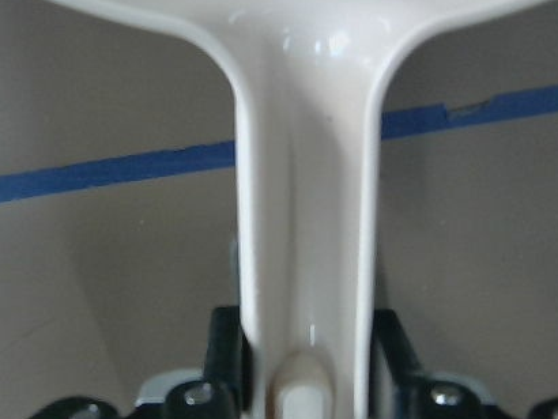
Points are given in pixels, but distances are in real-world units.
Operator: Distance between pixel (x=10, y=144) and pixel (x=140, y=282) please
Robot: About 0.066 m.
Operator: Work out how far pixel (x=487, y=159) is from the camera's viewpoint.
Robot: About 0.222 m.
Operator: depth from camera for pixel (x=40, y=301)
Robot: About 0.230 m.
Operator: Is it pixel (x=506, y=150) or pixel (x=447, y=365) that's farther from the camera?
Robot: Pixel (x=447, y=365).
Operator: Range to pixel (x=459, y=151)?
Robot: About 0.220 m.
